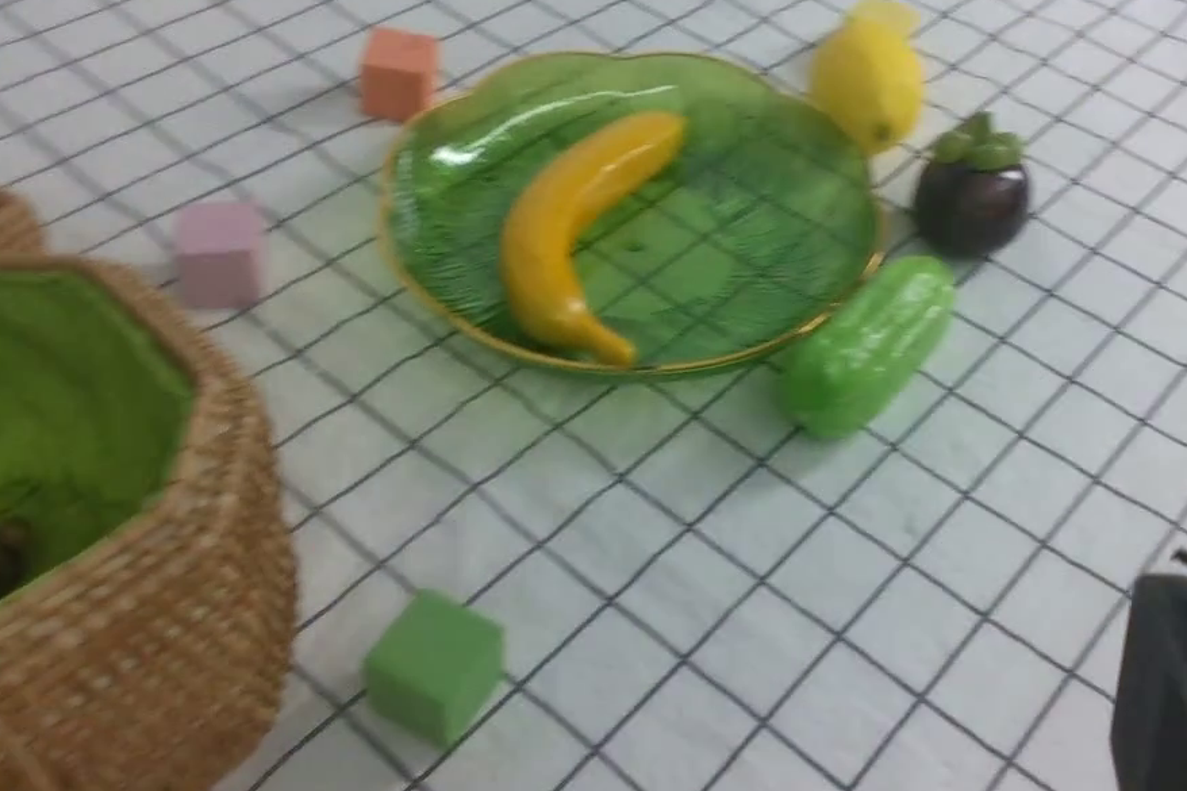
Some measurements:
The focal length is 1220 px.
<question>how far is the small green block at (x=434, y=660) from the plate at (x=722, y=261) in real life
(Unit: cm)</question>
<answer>~28.1 centimeters</answer>
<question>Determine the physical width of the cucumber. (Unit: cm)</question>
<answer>~4.6 centimeters</answer>
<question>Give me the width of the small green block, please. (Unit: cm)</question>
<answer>~4.4 centimeters</answer>
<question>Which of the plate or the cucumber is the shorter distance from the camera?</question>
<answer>the cucumber</answer>
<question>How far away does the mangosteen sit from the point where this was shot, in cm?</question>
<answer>~61.8 centimeters</answer>
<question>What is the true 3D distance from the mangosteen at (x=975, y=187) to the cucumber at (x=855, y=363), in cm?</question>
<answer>~14.1 centimeters</answer>
